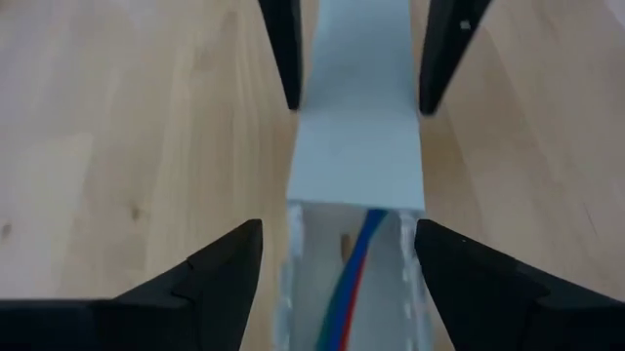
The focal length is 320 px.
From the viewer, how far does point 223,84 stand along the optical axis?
201 millimetres

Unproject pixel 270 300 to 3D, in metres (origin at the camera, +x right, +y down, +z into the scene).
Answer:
(-0.020, 0.056, 0.145)

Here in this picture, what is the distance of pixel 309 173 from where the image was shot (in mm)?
116

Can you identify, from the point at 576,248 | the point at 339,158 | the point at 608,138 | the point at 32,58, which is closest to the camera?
the point at 339,158

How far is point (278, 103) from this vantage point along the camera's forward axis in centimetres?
19.2

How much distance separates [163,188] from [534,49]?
24.2 centimetres

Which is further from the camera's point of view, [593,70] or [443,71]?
[593,70]

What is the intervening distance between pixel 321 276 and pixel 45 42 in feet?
0.850

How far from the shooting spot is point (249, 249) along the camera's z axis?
88 millimetres

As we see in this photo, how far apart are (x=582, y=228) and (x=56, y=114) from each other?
304 mm

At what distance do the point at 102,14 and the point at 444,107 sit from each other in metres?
0.256

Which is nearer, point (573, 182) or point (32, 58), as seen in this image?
point (573, 182)

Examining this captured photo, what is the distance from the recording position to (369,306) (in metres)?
0.136

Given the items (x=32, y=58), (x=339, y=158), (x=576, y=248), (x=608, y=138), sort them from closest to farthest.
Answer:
(x=339, y=158) < (x=576, y=248) < (x=608, y=138) < (x=32, y=58)

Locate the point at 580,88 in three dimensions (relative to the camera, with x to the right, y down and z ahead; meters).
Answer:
(0.158, -0.054, 0.185)

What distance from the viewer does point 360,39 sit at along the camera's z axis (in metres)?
0.145

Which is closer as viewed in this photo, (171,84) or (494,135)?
(494,135)

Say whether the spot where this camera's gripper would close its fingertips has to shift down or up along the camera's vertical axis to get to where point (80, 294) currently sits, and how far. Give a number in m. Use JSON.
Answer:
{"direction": "down", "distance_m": 0.037}

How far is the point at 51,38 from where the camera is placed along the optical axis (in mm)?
228

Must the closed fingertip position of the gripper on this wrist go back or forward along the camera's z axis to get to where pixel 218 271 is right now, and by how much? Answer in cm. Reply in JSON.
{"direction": "back", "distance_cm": 4.1}

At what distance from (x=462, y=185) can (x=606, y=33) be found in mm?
152

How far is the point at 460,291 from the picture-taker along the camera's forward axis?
0.266ft

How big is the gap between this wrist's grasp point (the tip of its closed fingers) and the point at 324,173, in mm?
23

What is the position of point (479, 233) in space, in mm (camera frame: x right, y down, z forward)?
(80, 27, 153)

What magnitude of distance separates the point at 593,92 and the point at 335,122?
0.552 feet

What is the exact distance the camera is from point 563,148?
170 millimetres

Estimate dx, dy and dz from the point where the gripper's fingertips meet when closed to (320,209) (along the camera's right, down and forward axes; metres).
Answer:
(-0.008, -0.008, 0.006)
